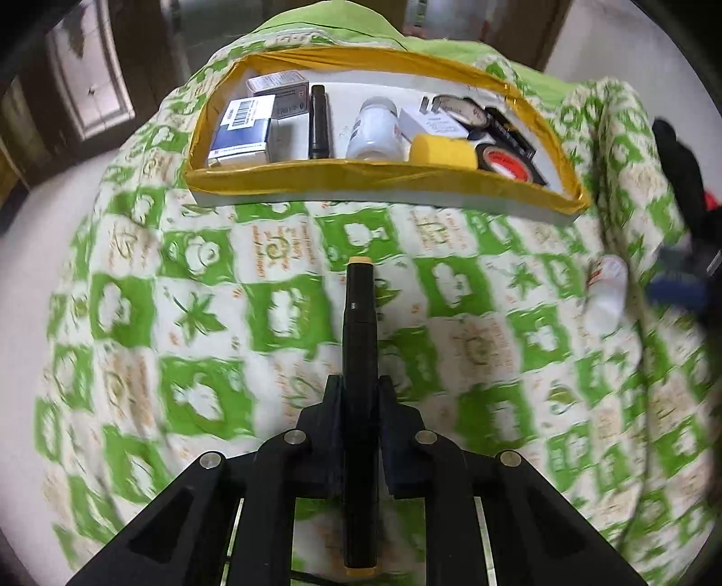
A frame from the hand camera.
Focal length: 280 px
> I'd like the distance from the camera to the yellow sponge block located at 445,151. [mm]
136 millimetres
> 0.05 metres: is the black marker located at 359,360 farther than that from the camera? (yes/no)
Yes
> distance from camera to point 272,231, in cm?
14.5 centimetres
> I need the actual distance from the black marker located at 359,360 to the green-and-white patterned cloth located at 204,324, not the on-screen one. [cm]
7.4 centimetres
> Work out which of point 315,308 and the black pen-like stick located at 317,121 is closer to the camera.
Point 315,308
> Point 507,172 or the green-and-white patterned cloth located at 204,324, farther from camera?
Point 507,172
